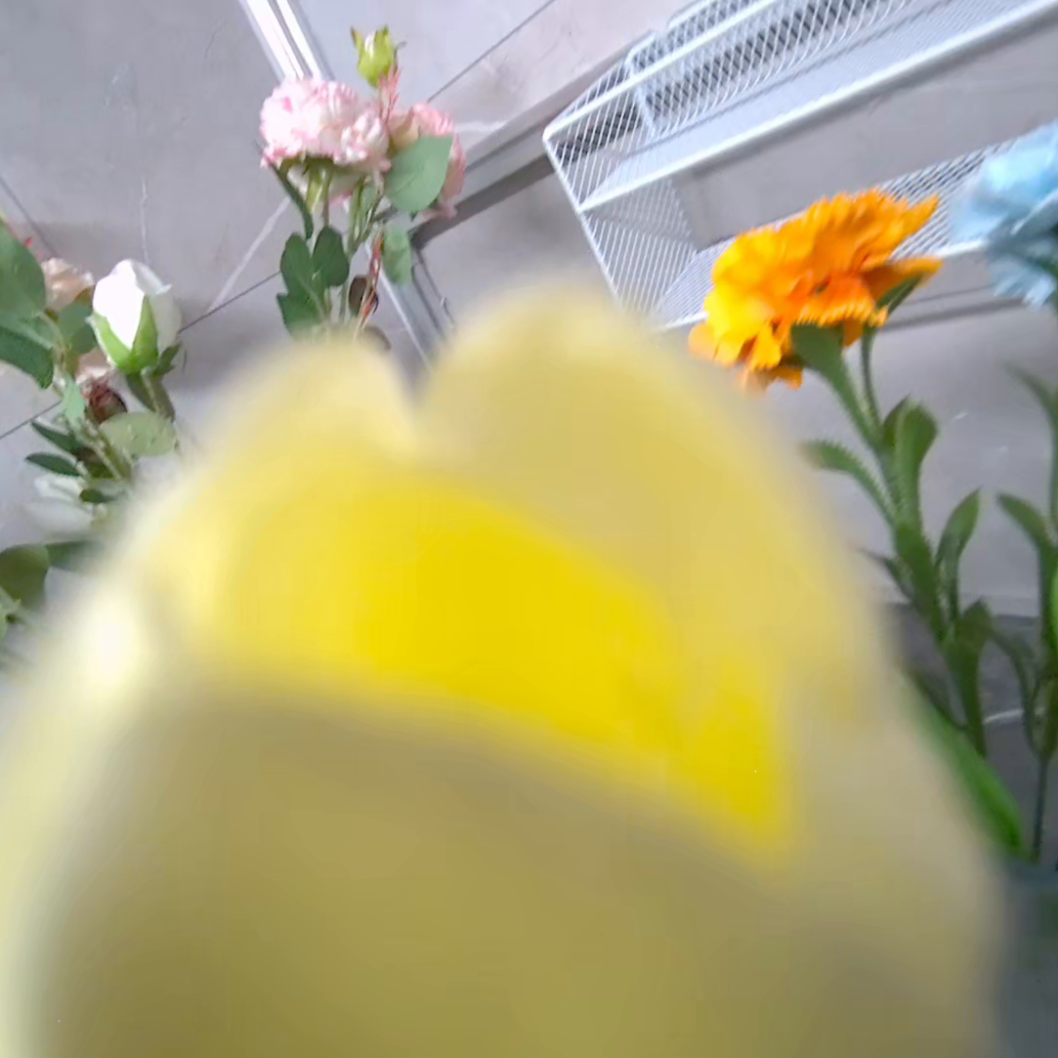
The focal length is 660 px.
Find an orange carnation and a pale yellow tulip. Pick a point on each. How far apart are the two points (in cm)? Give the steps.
Orange carnation: pixel (809, 271), depth ≈ 20.3 cm
Pale yellow tulip: pixel (542, 942), depth ≈ 9.1 cm
Difference across the image ≈ 16.1 cm
Depth difference = 20.3 − 9.1 = 11.2 cm
Distance = √(difference across the image² + depth difference²) = √(16.1² + 11.2²) = 19.6 cm
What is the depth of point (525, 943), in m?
0.09
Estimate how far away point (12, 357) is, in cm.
40.5
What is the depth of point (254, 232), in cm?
62.0
